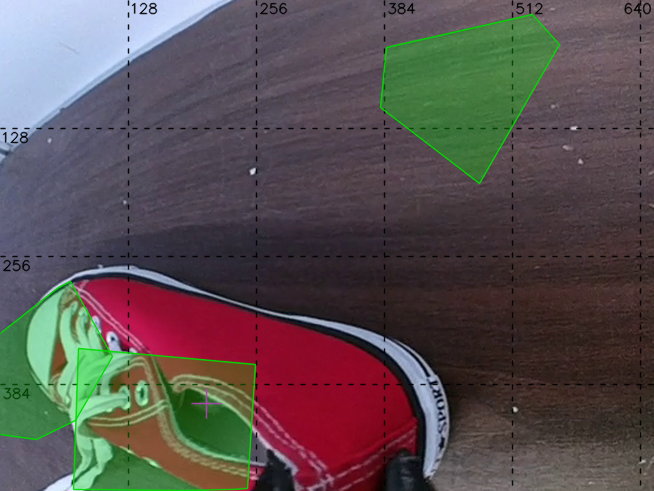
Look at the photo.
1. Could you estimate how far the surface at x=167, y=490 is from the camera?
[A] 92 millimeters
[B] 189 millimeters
[B]
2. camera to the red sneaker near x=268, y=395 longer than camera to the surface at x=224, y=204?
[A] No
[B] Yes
[A]
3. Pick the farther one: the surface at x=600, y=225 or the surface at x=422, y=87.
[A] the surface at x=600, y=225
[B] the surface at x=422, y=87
[B]
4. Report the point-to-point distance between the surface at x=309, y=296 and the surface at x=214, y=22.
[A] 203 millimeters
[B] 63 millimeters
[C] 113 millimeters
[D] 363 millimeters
[A]
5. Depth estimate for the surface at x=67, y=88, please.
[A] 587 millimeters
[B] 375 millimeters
[B]
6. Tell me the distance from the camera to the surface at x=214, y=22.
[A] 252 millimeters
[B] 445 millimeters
[A]
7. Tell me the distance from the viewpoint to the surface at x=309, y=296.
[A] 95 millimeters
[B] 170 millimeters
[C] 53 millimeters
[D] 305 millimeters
[B]
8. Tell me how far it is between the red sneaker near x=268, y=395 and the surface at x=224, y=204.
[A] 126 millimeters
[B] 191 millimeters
[A]
